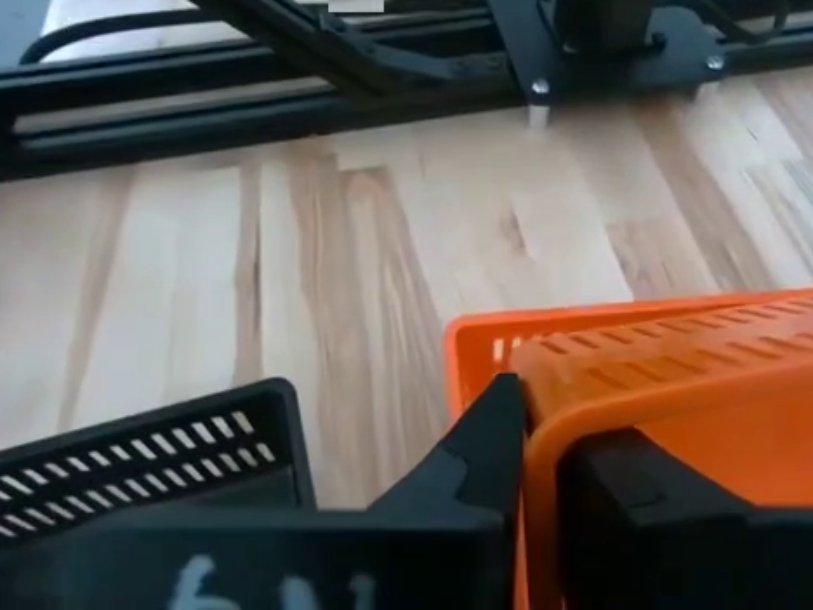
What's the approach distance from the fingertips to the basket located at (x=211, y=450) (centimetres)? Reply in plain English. The gripper's remaining advance to be level with the basket located at (x=211, y=450) is 8.5 cm.
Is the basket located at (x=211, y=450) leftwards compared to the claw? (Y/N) Y
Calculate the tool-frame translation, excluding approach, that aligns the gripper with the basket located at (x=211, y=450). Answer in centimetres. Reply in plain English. To line the gripper up with the basket located at (x=211, y=450) in its own frame, it should move 10.9 cm left and 7.5 cm down.
